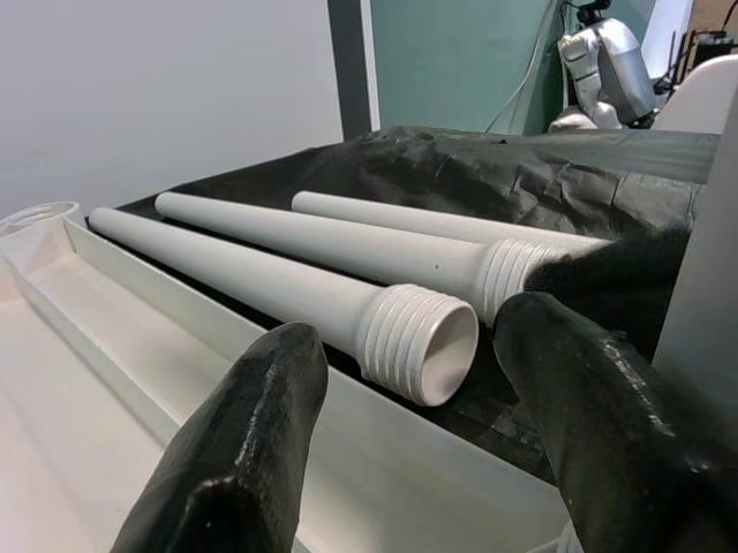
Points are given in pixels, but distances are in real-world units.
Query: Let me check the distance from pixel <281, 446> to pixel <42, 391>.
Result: Around 19.2 centimeters.
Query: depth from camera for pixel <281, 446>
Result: 6.8 centimeters.
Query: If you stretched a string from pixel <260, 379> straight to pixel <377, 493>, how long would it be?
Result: Just about 8.0 centimeters.
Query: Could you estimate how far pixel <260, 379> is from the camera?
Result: It's 7.3 centimeters away.
